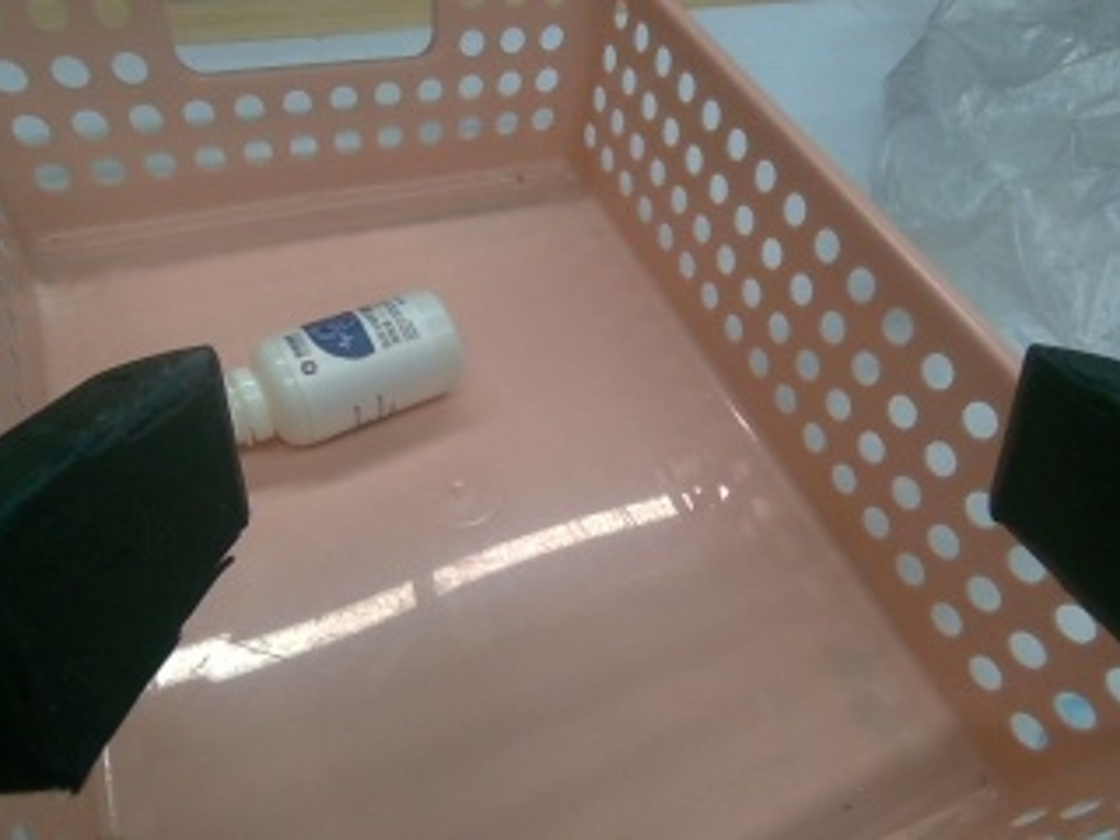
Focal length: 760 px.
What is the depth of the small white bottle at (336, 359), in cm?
20.4
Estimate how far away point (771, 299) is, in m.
0.223
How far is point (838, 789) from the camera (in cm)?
18.5
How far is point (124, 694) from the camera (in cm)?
6.3
